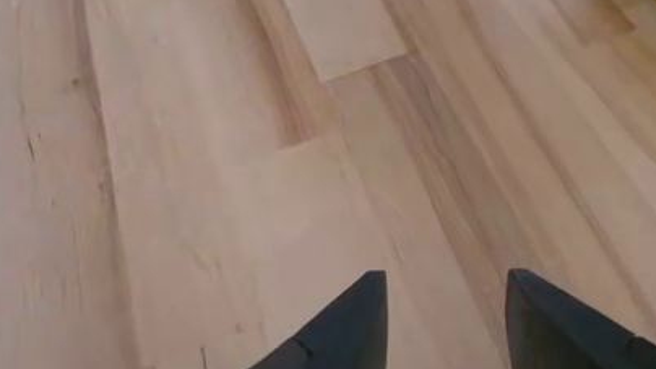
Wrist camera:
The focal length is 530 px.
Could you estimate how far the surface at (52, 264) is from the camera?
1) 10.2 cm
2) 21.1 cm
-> 2
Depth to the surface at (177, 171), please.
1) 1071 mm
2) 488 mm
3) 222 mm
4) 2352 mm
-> 3
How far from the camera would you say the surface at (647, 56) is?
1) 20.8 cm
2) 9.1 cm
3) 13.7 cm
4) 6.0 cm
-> 1
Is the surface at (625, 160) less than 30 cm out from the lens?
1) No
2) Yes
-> 2
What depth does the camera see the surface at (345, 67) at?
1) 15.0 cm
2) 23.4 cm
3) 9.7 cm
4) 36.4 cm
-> 2
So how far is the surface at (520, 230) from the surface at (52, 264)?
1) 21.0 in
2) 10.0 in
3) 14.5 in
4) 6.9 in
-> 4
